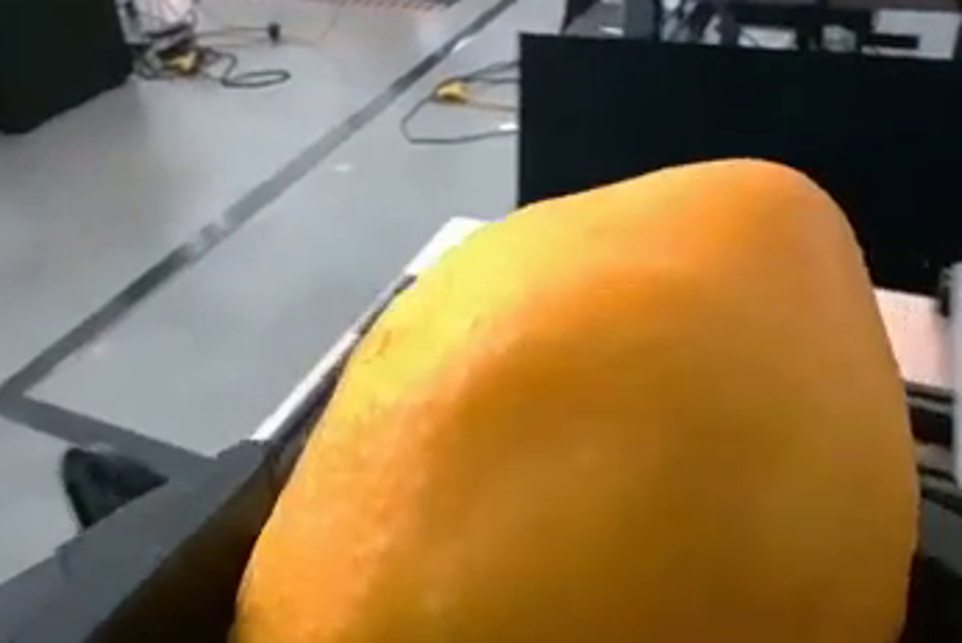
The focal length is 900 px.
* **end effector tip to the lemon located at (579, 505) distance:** 4.2 centimetres
